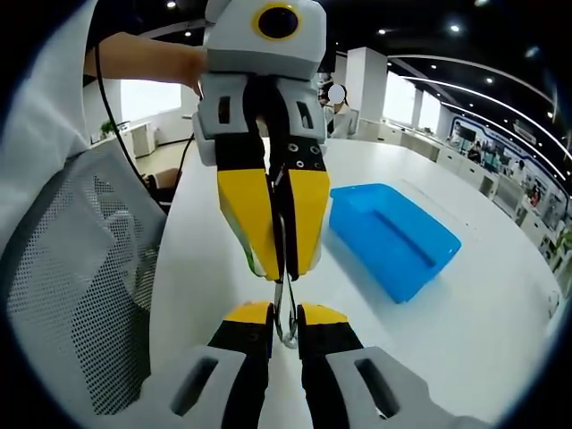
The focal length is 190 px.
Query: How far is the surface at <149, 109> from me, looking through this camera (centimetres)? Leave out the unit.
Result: 295.0
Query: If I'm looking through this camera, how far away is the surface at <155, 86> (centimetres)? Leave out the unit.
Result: 269.6
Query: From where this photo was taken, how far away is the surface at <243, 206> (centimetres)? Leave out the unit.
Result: 7.4
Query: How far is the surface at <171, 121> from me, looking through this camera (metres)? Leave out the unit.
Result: 3.328
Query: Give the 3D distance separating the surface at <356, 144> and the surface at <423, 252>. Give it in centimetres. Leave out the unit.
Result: 69.0
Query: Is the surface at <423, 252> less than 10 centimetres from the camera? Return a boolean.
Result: false
